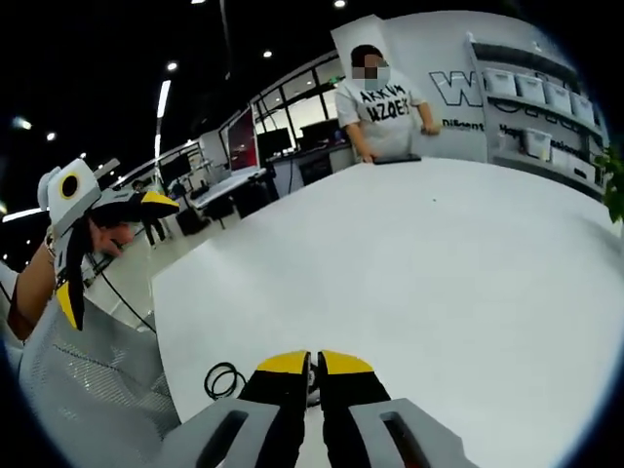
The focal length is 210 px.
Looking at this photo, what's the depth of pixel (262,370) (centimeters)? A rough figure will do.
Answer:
8 centimeters from the camera.
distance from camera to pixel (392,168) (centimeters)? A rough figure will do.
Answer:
70 centimeters.
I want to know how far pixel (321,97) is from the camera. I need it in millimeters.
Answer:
About 2899 millimeters from the camera.
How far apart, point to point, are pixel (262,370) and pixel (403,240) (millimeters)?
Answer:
That's roughly 291 millimeters.
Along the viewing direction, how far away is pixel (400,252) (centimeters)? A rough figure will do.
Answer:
29 centimeters, roughly.
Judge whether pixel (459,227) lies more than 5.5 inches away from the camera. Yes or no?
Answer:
yes
